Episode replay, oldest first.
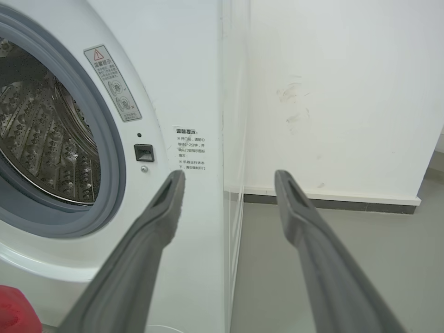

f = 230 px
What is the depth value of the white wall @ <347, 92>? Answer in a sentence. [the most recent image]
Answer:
It's roughly 28.8 inches from the lens.
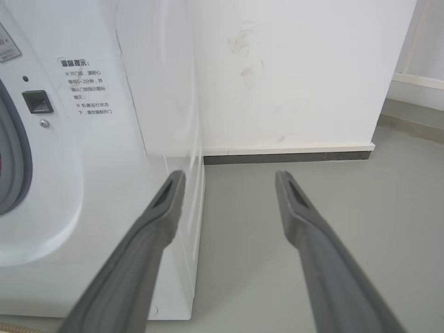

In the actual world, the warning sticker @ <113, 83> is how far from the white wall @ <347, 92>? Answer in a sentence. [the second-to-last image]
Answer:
I get 28.9 inches.
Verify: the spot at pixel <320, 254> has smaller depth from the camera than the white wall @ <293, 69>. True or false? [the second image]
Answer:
True
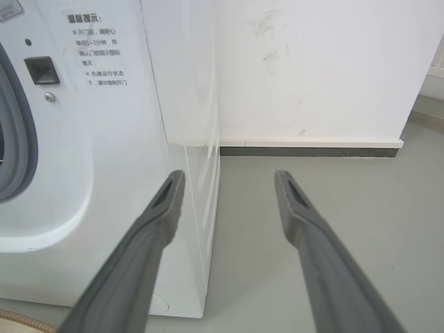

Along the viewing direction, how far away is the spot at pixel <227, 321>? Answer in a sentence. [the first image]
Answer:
It's roughly 17.6 inches from the lens.
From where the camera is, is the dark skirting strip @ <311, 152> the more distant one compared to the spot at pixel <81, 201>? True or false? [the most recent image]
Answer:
True
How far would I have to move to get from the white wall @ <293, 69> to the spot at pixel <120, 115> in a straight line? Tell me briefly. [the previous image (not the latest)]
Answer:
About 26.9 inches.
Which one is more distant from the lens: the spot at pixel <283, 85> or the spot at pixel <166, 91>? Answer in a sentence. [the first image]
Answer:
I'd go with the spot at pixel <283, 85>.
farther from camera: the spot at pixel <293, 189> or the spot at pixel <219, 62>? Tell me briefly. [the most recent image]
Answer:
Farther: the spot at pixel <219, 62>
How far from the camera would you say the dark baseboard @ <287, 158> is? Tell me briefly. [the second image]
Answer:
36.4 inches, roughly.
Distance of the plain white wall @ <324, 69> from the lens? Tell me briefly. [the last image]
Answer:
27.5 inches.
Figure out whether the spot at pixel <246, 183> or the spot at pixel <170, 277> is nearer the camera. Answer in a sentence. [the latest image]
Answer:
The spot at pixel <170, 277> is nearer.
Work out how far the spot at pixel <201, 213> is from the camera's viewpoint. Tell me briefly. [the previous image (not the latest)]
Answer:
Close to 28.6 inches.
